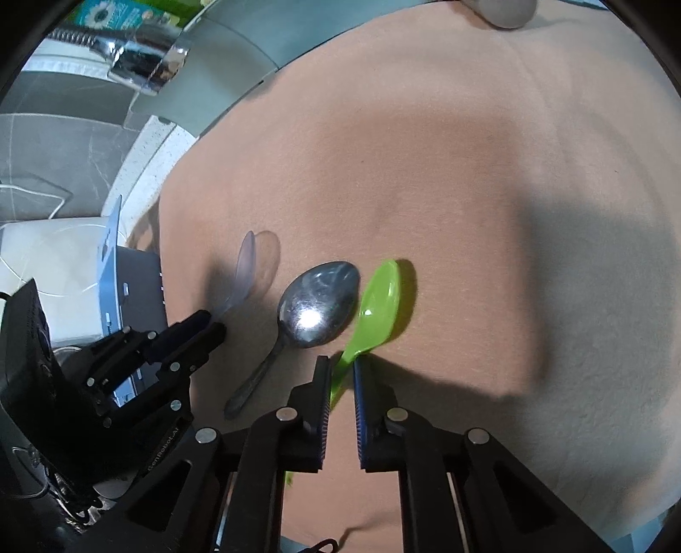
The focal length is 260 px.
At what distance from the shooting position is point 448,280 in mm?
100

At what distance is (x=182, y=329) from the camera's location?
16.0 centimetres

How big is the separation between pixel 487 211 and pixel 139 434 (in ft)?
0.660

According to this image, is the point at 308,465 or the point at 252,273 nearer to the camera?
the point at 308,465

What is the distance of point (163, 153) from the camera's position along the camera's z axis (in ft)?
0.990

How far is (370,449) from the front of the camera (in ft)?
0.222

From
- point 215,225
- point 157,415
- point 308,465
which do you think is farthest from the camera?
point 215,225

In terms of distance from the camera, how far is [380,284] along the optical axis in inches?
4.32

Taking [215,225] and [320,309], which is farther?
[215,225]

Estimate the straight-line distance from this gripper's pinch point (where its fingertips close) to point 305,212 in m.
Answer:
0.083

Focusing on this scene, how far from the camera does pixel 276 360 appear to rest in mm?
149

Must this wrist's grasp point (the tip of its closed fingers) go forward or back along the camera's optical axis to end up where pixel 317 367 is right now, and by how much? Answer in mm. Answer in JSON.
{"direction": "back", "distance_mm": 20}

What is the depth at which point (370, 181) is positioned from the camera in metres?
0.114

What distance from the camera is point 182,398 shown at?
124mm

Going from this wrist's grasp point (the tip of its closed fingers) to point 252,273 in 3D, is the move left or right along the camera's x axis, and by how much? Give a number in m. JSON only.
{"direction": "left", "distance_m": 0.056}

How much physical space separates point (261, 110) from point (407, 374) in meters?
0.194

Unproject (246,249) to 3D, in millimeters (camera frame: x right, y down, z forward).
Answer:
(-61, -30, 157)

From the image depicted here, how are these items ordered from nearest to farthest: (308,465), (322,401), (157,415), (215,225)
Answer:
(308,465), (322,401), (157,415), (215,225)

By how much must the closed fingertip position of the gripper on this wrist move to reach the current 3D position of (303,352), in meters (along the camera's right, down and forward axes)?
(-0.022, -0.006, 0.009)

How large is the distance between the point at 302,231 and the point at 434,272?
0.070m

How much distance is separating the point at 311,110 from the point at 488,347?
15.7 centimetres

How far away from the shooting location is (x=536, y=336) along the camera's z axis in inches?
3.26

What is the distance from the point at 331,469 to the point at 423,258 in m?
0.132

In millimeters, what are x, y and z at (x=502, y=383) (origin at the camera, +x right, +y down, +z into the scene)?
(67, 37, 90)

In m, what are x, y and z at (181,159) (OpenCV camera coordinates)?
(-0.178, -0.151, 0.222)

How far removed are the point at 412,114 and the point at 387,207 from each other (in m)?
0.051
